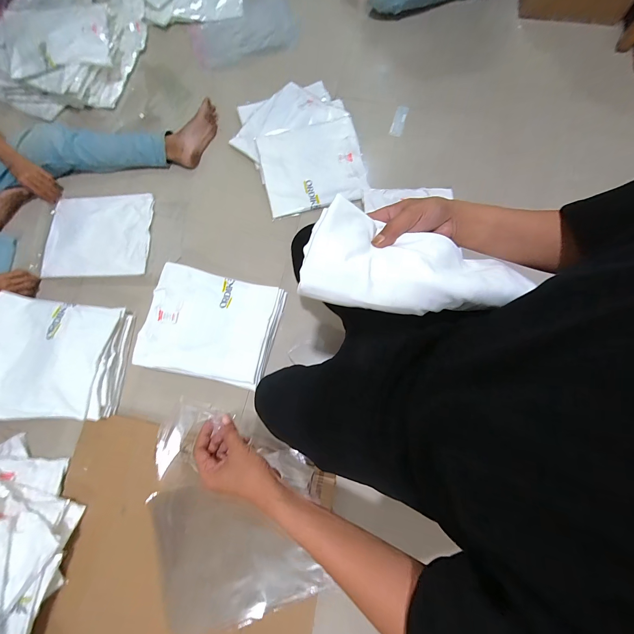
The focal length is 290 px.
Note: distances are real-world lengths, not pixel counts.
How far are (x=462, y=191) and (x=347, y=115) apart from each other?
79.4 centimetres

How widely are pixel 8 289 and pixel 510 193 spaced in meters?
1.977

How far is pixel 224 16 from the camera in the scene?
1.085 m

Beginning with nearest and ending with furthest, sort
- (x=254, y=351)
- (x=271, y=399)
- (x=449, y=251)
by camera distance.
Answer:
(x=449, y=251) < (x=271, y=399) < (x=254, y=351)

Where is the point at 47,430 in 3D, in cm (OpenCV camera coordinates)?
(-71.8, 30.2, 78.2)

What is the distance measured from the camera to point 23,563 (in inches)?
24.00

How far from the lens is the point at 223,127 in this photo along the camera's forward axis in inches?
38.40

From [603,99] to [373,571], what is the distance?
1.741 metres

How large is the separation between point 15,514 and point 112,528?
0.198 metres

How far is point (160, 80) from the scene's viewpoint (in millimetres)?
1153

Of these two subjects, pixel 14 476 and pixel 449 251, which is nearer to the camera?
pixel 449 251

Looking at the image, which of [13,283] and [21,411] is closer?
[21,411]

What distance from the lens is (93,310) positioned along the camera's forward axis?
2.554 ft

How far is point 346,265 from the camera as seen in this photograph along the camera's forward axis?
1.184ft

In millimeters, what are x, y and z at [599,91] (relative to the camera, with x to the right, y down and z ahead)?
(1091, -870, 1131)

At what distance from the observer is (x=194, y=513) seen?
67.8 cm

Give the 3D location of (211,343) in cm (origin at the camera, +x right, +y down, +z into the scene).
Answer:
(-28.1, 7.1, 77.9)

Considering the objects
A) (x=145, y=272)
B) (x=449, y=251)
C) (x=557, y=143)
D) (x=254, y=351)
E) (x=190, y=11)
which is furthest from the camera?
(x=557, y=143)

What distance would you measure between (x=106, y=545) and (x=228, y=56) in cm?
171.3

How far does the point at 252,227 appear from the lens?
0.923m

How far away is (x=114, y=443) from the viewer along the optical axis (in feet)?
2.483

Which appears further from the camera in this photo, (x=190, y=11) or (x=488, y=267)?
(x=190, y=11)

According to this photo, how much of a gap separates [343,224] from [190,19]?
1.316 meters
